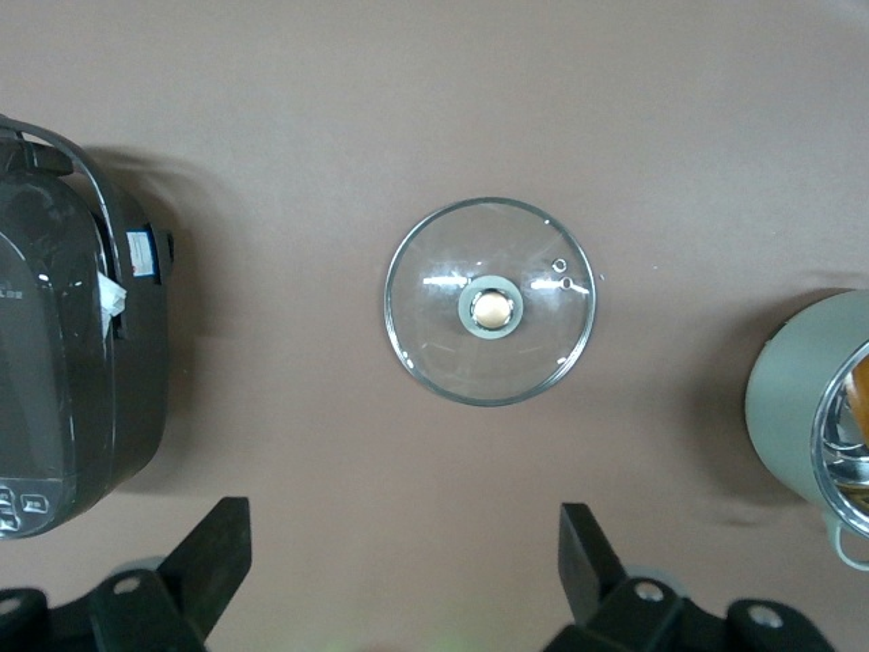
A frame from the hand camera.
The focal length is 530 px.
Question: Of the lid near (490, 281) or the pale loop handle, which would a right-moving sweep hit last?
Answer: the pale loop handle

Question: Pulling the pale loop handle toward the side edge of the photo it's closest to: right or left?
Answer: right

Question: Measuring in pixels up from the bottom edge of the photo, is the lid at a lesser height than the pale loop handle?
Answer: no

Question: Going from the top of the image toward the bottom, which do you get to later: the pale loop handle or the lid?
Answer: the pale loop handle

